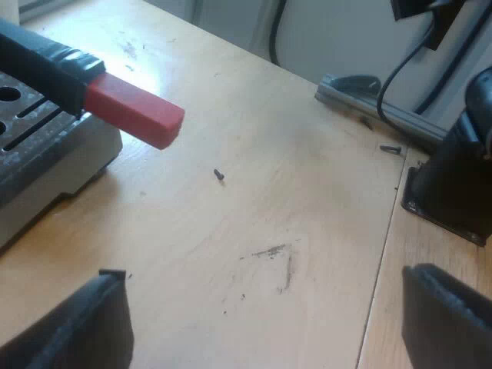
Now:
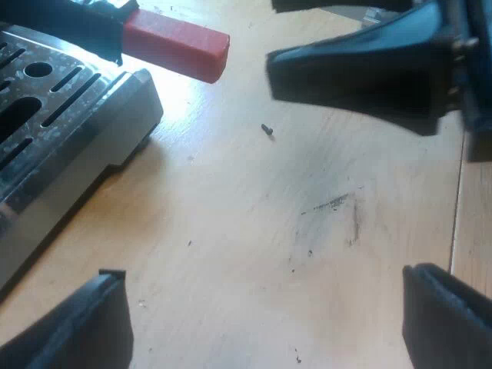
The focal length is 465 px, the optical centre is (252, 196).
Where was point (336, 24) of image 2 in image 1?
[295, 84]
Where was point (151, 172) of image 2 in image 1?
[102, 203]
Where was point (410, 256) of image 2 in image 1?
[333, 308]
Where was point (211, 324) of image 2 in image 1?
[141, 356]
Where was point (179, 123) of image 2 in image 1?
[136, 158]
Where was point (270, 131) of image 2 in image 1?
[222, 176]
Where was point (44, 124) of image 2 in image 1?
[5, 149]
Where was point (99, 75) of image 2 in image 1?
hidden
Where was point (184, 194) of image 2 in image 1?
[132, 227]
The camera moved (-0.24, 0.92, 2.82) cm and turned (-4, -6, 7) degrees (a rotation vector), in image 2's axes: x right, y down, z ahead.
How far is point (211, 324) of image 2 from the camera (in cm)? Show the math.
Match in image 1: (141, 356)
Lens distortion: small
With the camera's turn undone = (141, 356) rotated by (4, 6, -7) degrees = (211, 327)
Parallax in y = 327 - 324 = 3 px, too small to triangulate
Depth ≈ 28.2 cm
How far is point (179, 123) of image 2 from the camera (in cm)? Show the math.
Match in image 1: (136, 158)
Lens distortion: small
With the camera's turn undone = (136, 158) rotated by (4, 6, -7) degrees = (180, 138)
Parallax in y = 138 - 123 = 15 px
Pixels from centre = 138 - 196 = -58 px
Depth = (focal length · move down - pixels from centre · move ahead) / parallax = (465 · 0.92 - (-58) · 2.82) / 15 = (427.8 - (-163.56)) / 15 = 591.36 / 15 = 39.4 cm
